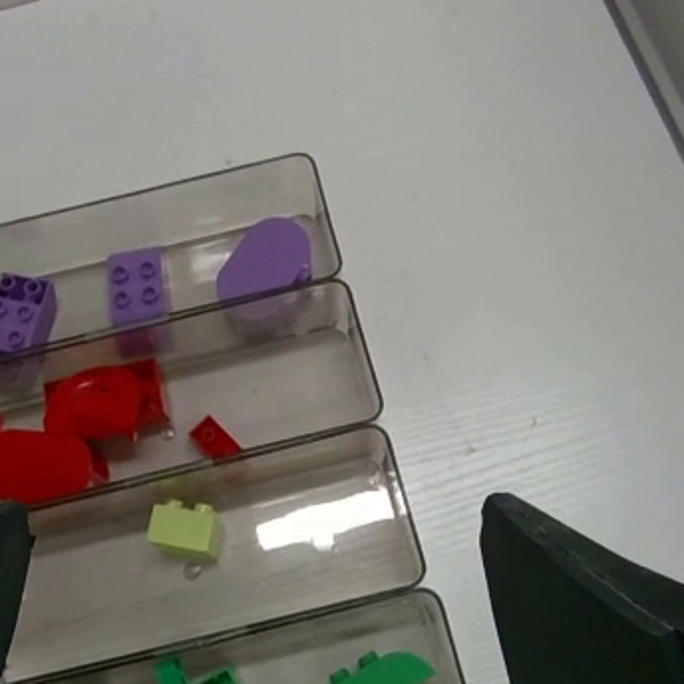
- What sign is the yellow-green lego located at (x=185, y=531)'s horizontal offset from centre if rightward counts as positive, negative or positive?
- Negative.
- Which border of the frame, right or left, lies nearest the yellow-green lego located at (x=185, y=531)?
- Left.
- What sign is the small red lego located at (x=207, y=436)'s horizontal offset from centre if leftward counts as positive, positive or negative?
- Positive.
